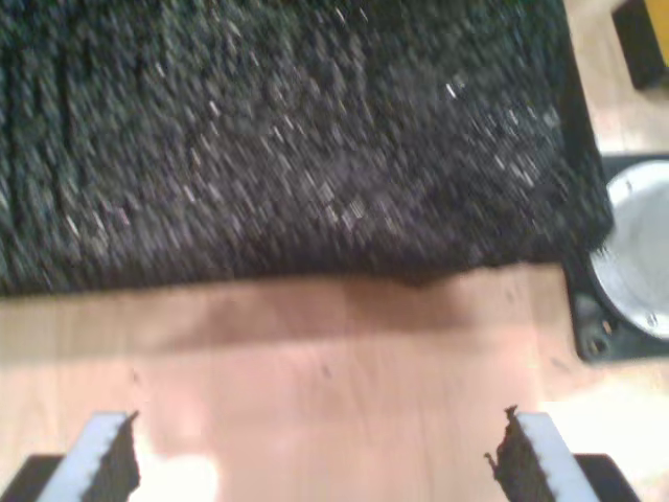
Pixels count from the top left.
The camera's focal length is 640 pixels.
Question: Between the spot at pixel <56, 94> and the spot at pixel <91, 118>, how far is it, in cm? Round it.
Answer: 2 cm

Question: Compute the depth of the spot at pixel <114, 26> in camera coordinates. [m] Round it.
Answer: 0.31 m

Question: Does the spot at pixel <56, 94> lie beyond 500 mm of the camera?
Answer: nope

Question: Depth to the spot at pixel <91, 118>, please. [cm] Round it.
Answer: 30 cm

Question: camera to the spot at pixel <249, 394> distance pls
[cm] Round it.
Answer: 39 cm

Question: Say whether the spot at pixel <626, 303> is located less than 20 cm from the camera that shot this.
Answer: nope

